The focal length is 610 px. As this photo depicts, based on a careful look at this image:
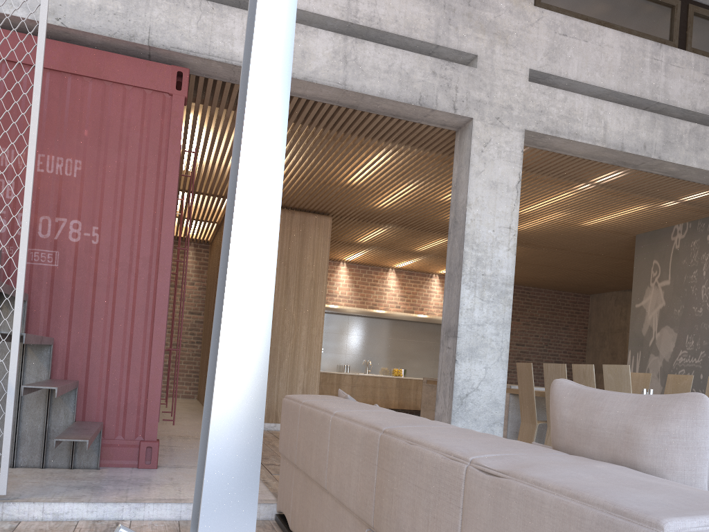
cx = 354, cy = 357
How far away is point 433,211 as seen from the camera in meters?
8.53

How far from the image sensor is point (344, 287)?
13222 mm

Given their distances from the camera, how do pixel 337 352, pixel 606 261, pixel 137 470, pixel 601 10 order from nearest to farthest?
pixel 137 470, pixel 601 10, pixel 606 261, pixel 337 352

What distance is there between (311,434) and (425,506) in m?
1.35

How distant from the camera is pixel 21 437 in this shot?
14.0 feet

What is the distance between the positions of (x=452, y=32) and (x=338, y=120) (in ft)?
4.07

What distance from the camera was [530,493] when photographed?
1.26 metres

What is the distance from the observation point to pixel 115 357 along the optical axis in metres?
4.57

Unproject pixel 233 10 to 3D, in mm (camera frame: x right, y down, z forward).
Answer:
(-935, -2683, 4700)

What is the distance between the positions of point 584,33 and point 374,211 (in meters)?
3.72

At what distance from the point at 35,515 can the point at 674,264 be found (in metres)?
8.14

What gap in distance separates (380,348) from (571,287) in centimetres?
492

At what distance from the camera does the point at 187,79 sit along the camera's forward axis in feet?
15.4

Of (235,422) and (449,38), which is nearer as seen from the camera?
(235,422)

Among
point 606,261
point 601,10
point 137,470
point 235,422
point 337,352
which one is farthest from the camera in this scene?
point 337,352

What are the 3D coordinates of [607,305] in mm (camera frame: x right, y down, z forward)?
(6080, -1241, 14587)

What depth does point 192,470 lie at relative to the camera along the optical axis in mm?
4654

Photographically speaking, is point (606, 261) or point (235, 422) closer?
point (235, 422)

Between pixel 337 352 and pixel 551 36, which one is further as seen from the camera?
pixel 337 352

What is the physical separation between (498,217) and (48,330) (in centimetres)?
381

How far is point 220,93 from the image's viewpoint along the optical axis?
5531 mm

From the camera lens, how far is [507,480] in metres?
1.35

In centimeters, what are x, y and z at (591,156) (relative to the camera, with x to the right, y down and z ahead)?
(235, -199, 602)
